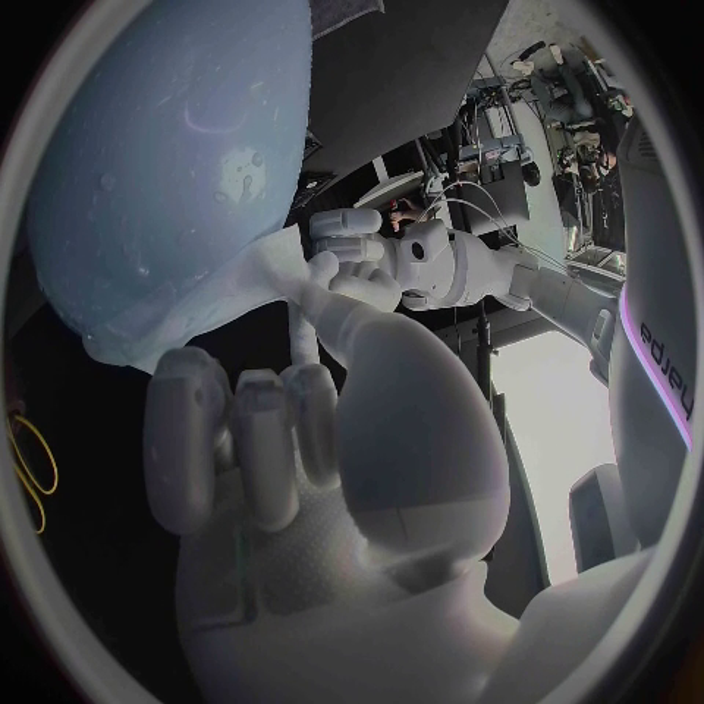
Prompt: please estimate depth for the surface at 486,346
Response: Approximately 21.6 in.

